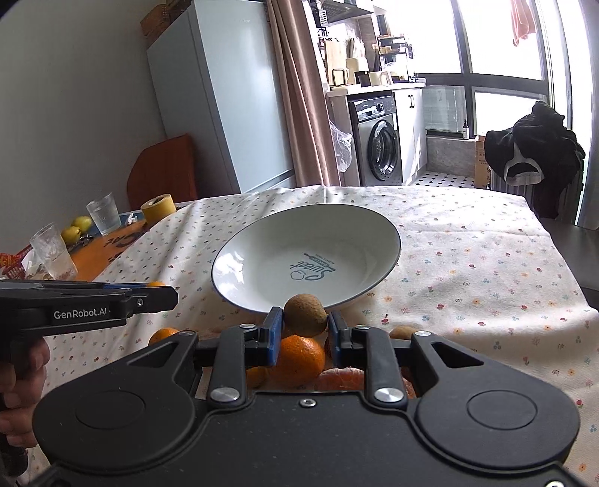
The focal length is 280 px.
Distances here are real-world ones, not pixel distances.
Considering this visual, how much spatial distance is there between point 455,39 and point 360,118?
1.533 meters

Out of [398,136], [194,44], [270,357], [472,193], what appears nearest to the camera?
[270,357]

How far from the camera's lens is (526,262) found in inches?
9.72

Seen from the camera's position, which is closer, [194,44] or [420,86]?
[194,44]

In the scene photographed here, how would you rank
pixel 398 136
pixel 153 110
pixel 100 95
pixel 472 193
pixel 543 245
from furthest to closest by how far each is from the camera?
pixel 398 136
pixel 153 110
pixel 100 95
pixel 472 193
pixel 543 245

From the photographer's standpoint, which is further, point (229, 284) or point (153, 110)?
point (153, 110)

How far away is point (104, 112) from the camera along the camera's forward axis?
95.1cm

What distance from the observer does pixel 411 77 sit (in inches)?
83.03

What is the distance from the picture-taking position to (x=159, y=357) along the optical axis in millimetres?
74

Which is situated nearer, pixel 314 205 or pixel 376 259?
pixel 376 259

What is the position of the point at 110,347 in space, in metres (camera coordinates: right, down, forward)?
(-0.231, 0.118, 0.253)

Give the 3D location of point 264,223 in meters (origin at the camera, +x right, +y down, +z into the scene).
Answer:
(-0.056, -0.031, 0.368)

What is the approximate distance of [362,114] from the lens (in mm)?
1540

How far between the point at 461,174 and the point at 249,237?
2576mm

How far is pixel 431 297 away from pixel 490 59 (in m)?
2.643

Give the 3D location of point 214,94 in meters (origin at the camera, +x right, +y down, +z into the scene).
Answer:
(-0.342, -0.559, 0.878)

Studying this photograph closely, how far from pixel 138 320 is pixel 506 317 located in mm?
397

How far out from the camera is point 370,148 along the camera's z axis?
1677mm

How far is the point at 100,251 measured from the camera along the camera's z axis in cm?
51.9

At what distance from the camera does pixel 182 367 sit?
0.223 feet

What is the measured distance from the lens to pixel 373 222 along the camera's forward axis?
1.058ft

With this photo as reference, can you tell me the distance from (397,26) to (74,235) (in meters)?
3.008

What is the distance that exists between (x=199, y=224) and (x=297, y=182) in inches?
33.46
